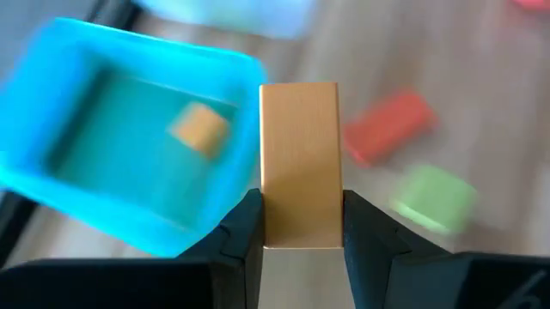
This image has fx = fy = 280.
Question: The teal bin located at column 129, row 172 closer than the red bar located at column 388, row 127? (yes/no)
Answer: No.

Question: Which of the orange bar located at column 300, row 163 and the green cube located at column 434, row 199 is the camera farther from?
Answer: The green cube.

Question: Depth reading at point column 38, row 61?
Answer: 215 millimetres.

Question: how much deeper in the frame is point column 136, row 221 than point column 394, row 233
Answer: 142 millimetres.

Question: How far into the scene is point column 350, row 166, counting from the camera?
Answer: 207 millimetres.

